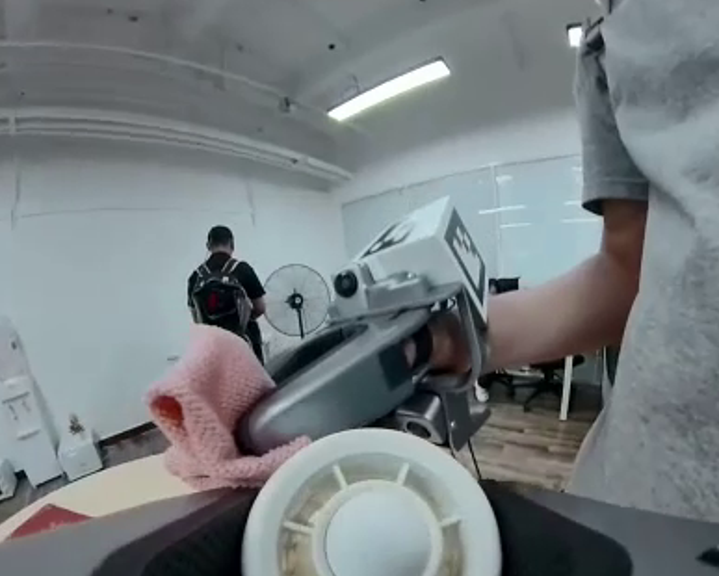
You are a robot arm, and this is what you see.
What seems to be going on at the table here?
Someone is using a hand-held gripper to handle a pink cloth.

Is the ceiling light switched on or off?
Switched on

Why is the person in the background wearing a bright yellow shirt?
The shirt is black, not yellow.

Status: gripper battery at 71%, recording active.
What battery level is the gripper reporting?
71%

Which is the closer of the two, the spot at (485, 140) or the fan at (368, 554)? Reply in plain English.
I'd say the fan at (368, 554).

